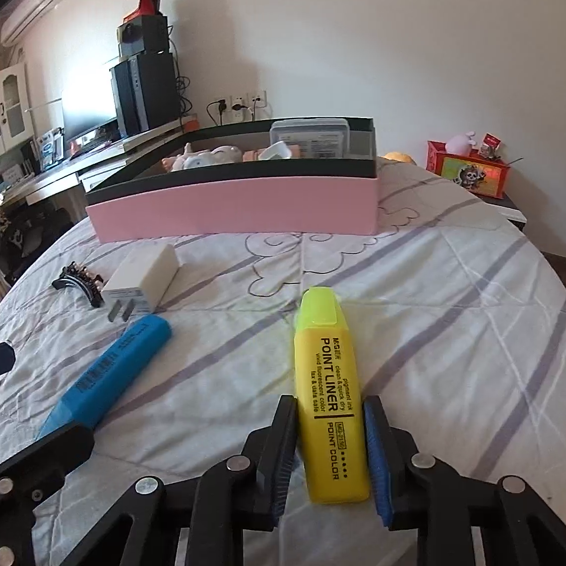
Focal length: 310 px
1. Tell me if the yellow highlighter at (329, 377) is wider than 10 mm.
Yes
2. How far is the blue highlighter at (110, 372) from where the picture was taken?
About 123 mm
